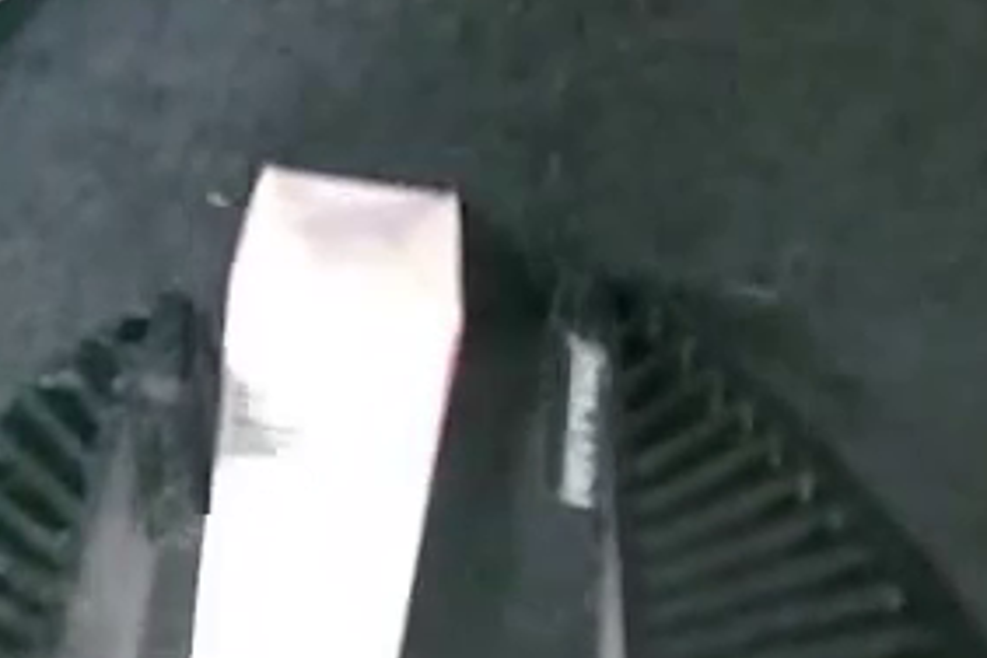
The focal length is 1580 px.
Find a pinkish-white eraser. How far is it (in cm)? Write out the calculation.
Location: (309, 572)
Edge pixels: (213, 504), (420, 535)
Size in the image = √((420 − 213)² + (535 − 504)²) = 209 px
Physical size ≈ 1.7 cm
Depth = focal length × physical size ÷ size in the image = 1580 × 1.7 ÷ 209 = 12.9 cm
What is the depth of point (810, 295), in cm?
12.7
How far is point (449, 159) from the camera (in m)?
0.12
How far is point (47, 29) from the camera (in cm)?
12.1
